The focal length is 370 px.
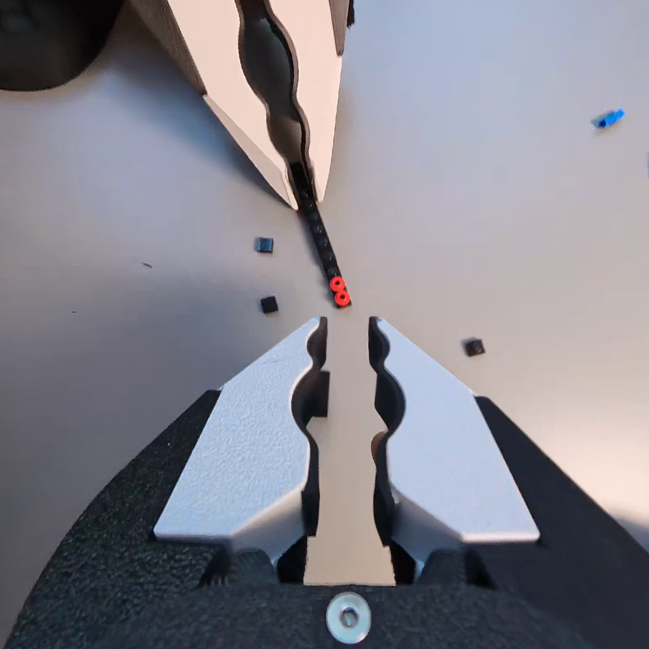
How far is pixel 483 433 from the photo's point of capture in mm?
79

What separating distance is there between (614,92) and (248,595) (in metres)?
0.30

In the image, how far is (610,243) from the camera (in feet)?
0.66

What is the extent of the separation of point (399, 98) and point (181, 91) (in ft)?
0.42

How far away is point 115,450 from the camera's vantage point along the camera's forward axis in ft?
0.64

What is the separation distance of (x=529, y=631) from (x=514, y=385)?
162 mm

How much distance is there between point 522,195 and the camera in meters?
0.21

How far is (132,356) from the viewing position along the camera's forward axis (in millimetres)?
206

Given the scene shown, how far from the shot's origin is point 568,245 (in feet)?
0.66

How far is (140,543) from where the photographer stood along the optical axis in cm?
6.1

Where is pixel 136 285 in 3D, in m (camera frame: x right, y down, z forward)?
(-0.102, -0.020, 0.215)

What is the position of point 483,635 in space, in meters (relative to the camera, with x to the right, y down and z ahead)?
(0.020, 0.040, 0.043)

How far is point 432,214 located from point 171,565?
0.665 ft

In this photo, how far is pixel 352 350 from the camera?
198 millimetres

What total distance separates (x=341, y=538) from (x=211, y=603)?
14.7 cm

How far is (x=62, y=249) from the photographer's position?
0.731 feet

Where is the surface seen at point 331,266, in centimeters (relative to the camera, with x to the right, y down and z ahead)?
(0.5, -3.0, 20.5)
